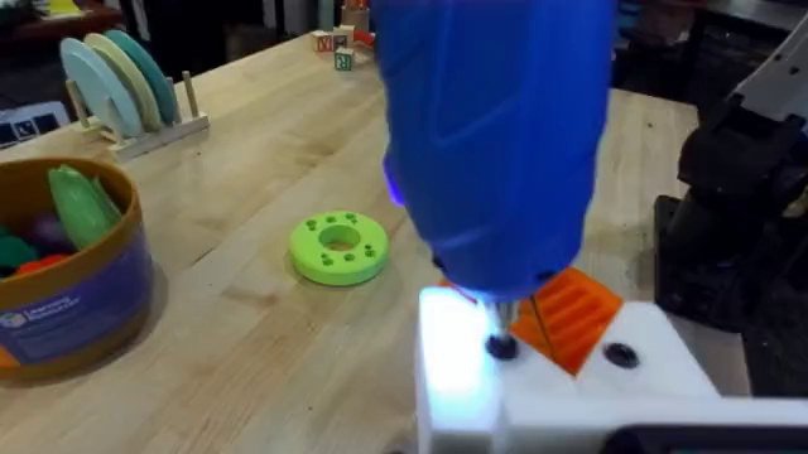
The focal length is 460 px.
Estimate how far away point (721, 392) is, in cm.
34.0
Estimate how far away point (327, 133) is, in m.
0.621
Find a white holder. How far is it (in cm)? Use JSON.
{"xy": [128, 146], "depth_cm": 52.3}
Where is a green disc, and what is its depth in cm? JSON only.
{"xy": [337, 244], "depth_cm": 43.1}
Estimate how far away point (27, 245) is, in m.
0.308
